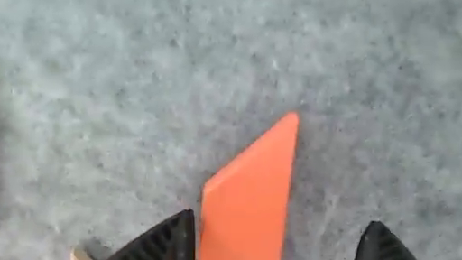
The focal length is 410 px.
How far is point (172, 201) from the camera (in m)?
0.123
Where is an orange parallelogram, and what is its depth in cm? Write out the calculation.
Position in the image: (244, 216)
Endpoints: (200, 217), (285, 228)
Size in pixels = sqrt((285 - 200)^2 + (228 - 217)^2) = 86 px
Actual size ≈ 2.5 cm
Distance from the camera = focal length * actual size / size in pixels = 410 * 2.5 / 86 = 11.9 cm
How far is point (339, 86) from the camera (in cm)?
12.2
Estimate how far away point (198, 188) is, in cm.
12.4
